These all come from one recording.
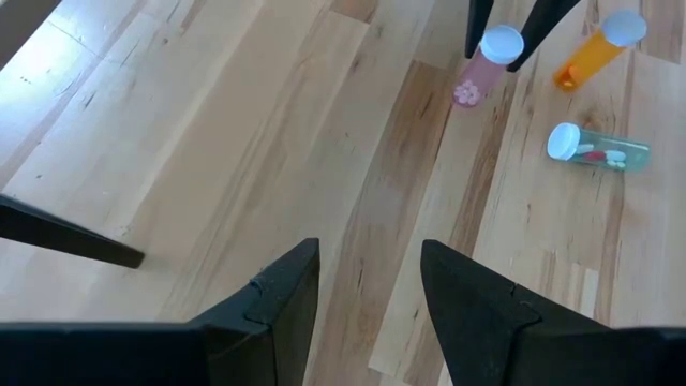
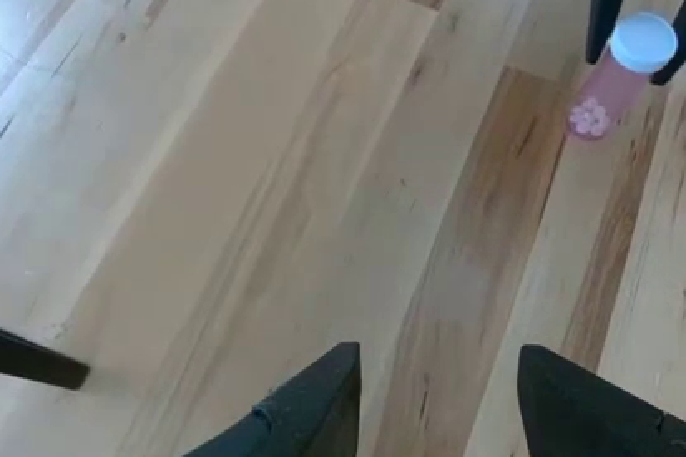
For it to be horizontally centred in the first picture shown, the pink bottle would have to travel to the left.
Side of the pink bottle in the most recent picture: right.
